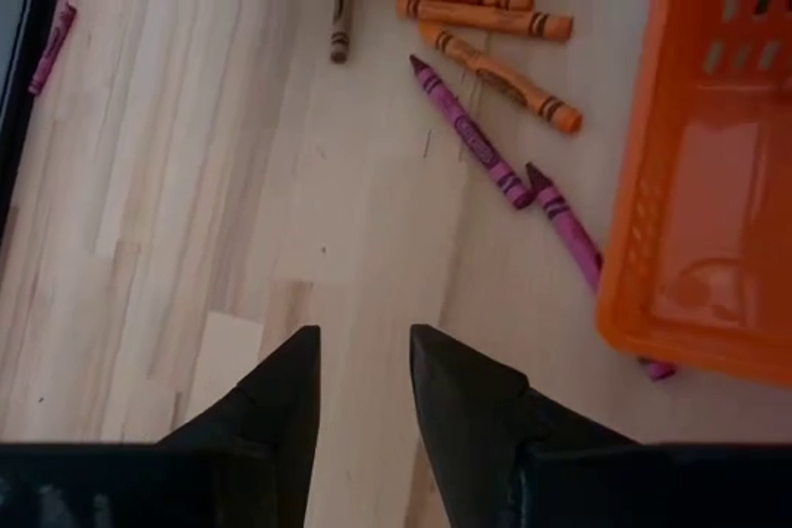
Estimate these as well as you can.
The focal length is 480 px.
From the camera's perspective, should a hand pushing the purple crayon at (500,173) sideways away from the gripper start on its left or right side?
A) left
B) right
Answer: A)
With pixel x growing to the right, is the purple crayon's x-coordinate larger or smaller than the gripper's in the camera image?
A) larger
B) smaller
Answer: A)
